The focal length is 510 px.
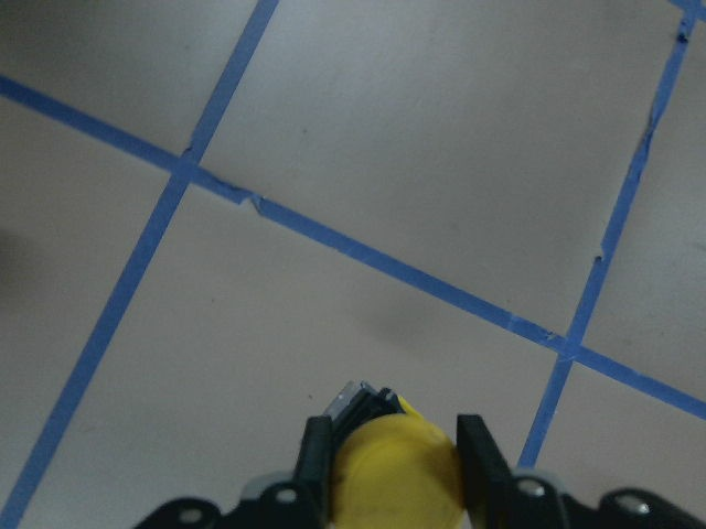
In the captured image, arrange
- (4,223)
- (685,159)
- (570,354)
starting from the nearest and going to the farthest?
(4,223)
(570,354)
(685,159)

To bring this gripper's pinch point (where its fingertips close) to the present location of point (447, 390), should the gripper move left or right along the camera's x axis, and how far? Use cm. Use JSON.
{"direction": "right", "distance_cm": 4.0}

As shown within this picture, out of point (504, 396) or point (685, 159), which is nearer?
point (504, 396)

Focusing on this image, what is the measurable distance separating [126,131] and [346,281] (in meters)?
0.143

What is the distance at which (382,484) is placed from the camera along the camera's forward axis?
0.440 ft

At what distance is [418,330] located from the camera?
28.7 cm

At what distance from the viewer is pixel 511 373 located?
11.49 inches

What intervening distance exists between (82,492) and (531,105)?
0.325 metres

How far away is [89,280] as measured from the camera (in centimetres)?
26.4

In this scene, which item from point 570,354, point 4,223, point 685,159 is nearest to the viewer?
point 4,223

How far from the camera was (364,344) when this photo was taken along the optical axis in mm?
281

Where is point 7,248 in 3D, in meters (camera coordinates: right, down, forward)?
(-0.176, -0.009, 0.259)

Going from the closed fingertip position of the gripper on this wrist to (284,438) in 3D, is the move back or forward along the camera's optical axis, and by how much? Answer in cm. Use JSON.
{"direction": "forward", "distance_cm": 11.1}

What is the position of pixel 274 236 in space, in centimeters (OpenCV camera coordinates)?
(-4.4, -1.6, 28.0)

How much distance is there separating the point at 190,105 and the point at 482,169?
16.9 cm

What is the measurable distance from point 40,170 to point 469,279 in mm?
238

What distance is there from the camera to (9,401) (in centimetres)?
25.3

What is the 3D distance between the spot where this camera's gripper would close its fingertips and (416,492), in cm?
2.6

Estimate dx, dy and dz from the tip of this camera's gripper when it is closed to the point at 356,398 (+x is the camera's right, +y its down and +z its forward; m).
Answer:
(-0.011, -0.005, 0.043)

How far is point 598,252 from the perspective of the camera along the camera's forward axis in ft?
1.003

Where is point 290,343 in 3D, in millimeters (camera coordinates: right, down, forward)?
(-34, 41, 276)

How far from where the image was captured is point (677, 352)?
30.8 cm

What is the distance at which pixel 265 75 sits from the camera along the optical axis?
0.942 ft

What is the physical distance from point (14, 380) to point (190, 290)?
95 mm

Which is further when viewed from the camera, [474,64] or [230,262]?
[474,64]

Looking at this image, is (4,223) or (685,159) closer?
(4,223)

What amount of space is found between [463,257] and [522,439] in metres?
0.108
